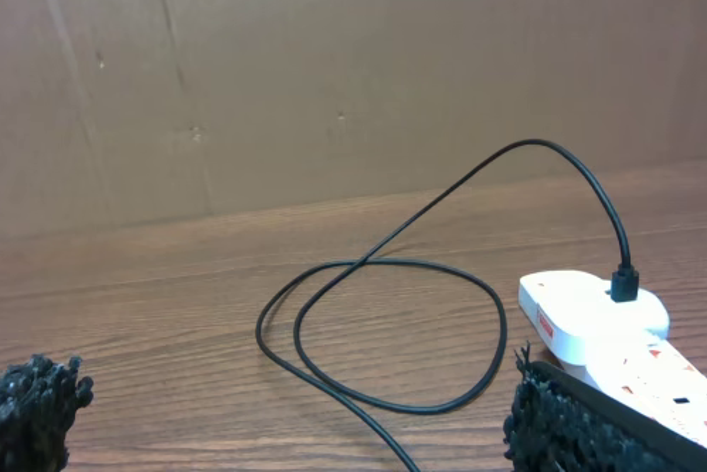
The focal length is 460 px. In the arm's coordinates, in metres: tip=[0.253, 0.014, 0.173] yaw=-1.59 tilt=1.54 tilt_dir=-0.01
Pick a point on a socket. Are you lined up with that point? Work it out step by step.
Socket: pixel (598, 321)
Where the gripper would land if lowered vertically: below the picture
Error right in the picture ≈ 0.166 m
Error up in the picture ≈ 0.155 m
Picture right, in the arm's axes = (cos(yaw), sin(yaw)) = (cos(-1.59), sin(-1.59)) = (-0.019, -1.000)
Picture up, in the arm's axes = (-sin(yaw), cos(yaw)) = (1.000, -0.019)
Move = error right · picture right + error up · picture up = 0.166 · (-0.019, -1.000) + 0.155 · (1.000, -0.019) = (0.152, -0.169) m
Target = tip + move = (0.253, 0.014) + (0.152, -0.169) = (0.405, -0.155) m
Distance to move = √(0.152² + (-0.169)²) = 0.227 m
Lined up (within 0.02 m)? 0.227 ≥ 0.02, so no
